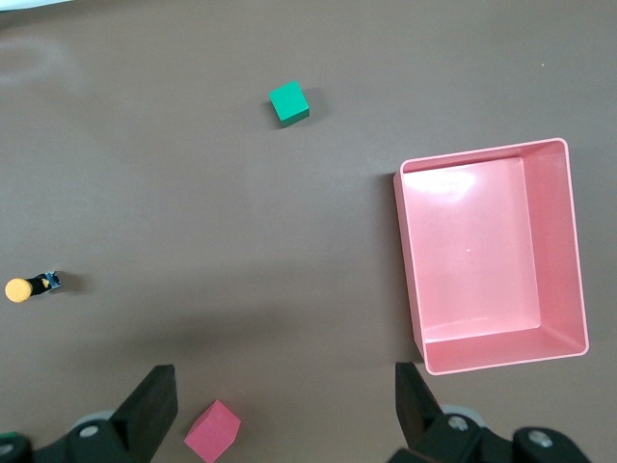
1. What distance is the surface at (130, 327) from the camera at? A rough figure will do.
658 mm
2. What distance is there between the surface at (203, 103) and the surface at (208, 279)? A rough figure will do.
301 mm
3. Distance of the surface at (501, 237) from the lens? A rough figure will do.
634 mm
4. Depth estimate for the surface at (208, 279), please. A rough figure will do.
650 mm
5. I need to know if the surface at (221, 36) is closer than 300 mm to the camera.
no
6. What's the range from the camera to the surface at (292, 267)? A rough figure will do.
645 mm
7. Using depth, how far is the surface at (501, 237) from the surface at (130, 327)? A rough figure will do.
666 mm
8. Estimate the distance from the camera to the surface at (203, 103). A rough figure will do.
631 mm
